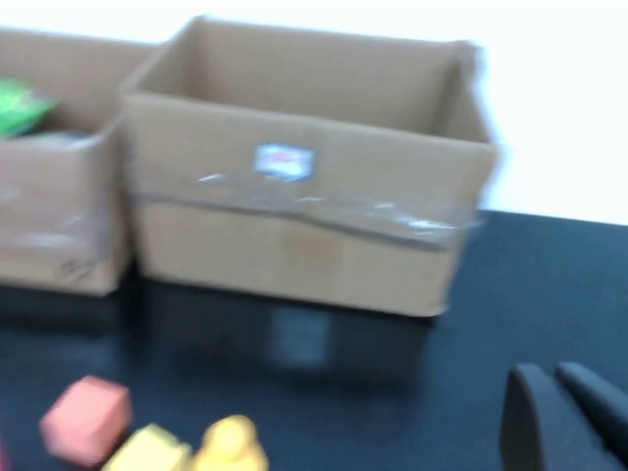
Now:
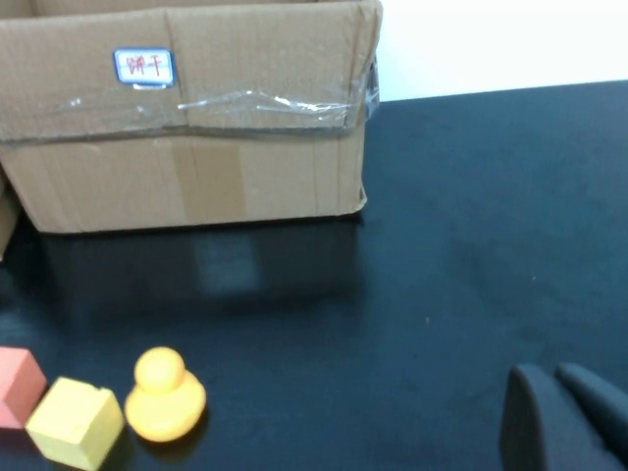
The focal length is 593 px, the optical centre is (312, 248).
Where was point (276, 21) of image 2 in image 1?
[407, 148]
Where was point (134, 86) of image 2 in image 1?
[270, 175]
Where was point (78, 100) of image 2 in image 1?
[218, 175]
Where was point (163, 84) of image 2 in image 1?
[296, 178]
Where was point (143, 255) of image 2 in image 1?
[232, 315]
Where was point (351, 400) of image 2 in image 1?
out of view
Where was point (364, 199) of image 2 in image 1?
[441, 307]
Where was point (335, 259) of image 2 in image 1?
[404, 359]
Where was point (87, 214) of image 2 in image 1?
[191, 267]
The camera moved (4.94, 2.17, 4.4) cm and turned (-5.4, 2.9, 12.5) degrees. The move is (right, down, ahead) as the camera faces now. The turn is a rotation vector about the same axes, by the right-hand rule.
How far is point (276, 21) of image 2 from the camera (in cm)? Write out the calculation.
Match in image 1: (407, 148)
Lens distortion: small
Corrected for the turn = (407, 148) rotated by (5.4, -2.9, -12.5) degrees = (348, 75)
Disparity in x = 348 - 276 = 72 px
Pixels from centre = 348 - 312 = 36 px
Depth = (focal length * move right - pixels from centre * move ahead) / disparity = (593 * 4.94 - 36 * 4.4) / 72 = (2929.42 - 158.4) / 72 = 2771.02 / 72 = 38.5 cm
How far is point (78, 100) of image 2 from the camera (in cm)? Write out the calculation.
Match in image 1: (218, 175)
Lens distortion: small
Corrected for the turn = (218, 175) rotated by (5.4, -2.9, -12.5) degrees = (165, 143)
Disparity in x = 165 - 78 = 87 px
Pixels from centre = 165 - 312 = -147 px
Depth = (focal length * move right - pixels from centre * move ahead) / disparity = (593 * 4.94 - (-147) * 4.4) / 87 = (2929.42 - (-646.8)) / 87 = 3576.22 / 87 = 41.1 cm
